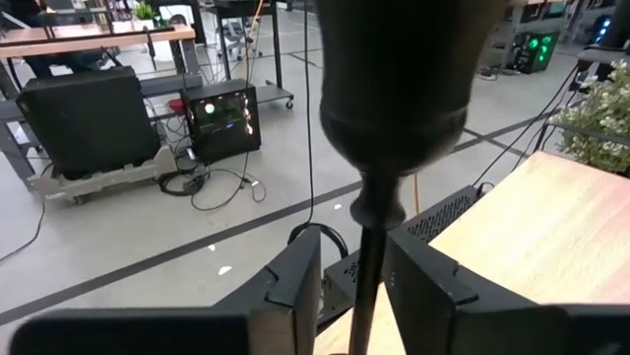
In this image, is the candle stick holder near (395, 108) less than 3.1 cm from the tips of the fingers? Reply YES or NO. Answer: NO
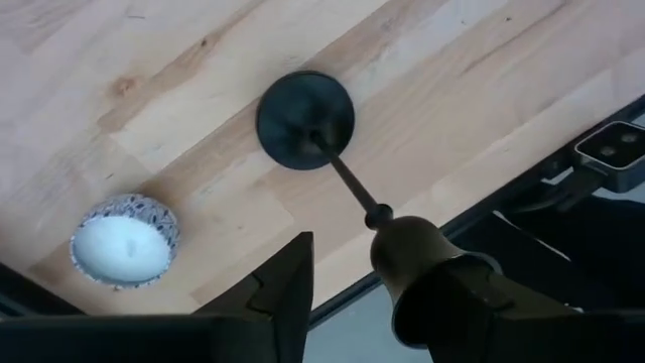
In this image, is the small cup near (412, 256) less than 2 cm from the tips of the fingers? Reply YES or NO. Answer: NO
